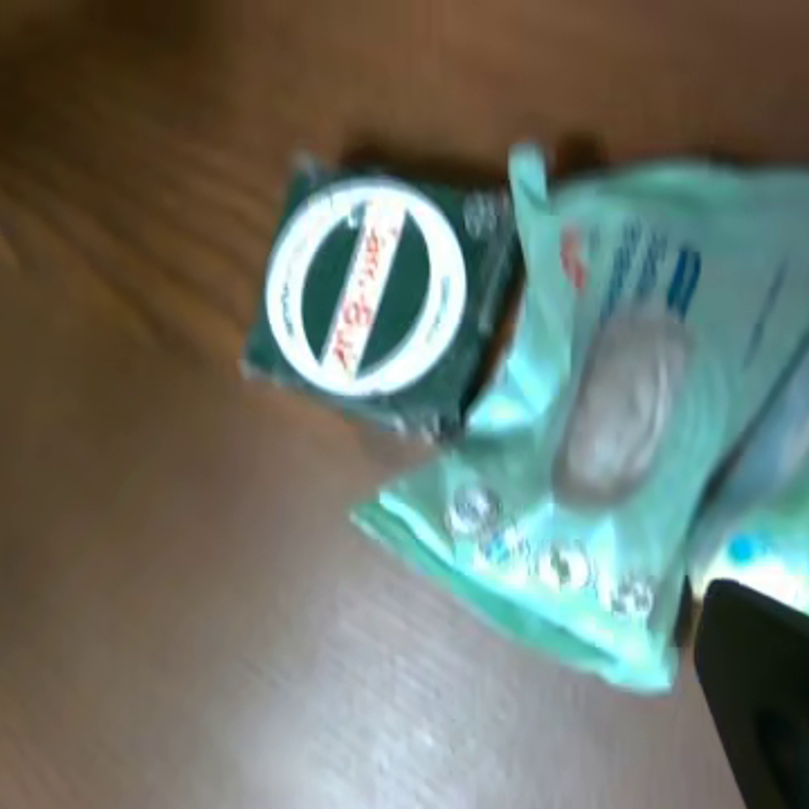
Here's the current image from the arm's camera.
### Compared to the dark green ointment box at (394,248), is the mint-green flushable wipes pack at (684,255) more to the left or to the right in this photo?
Right

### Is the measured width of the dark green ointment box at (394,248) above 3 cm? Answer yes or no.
Yes

